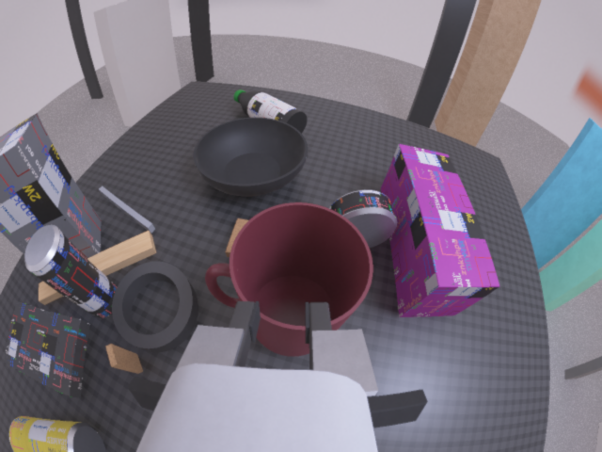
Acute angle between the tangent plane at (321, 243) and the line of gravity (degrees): 0 degrees
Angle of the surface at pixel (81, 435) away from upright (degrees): 0 degrees
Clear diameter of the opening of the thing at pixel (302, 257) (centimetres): 9.5 cm
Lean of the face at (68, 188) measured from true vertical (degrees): 0 degrees
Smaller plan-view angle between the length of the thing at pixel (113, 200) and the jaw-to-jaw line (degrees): 27 degrees
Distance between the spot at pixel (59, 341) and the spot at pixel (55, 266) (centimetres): 13.3 cm
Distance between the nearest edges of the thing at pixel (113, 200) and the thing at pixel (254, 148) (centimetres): 9.8 cm
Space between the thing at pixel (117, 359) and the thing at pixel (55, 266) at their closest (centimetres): 6.2 cm
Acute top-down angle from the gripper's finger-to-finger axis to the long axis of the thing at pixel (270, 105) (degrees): 44 degrees
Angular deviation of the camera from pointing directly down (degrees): 37 degrees
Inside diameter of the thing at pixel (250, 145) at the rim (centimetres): 16.8 cm
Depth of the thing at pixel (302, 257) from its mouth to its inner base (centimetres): 13.0 cm
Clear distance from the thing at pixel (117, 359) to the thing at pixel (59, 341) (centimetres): 7.5 cm
